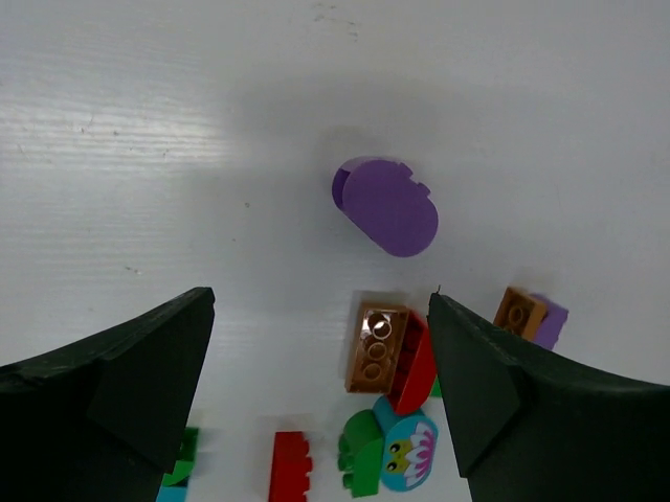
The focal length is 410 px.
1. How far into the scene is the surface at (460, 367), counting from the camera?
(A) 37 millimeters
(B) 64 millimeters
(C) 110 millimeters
C
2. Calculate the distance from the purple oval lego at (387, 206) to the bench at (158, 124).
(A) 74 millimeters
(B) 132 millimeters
B
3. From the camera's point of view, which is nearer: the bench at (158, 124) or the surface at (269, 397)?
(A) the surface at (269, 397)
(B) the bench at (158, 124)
B
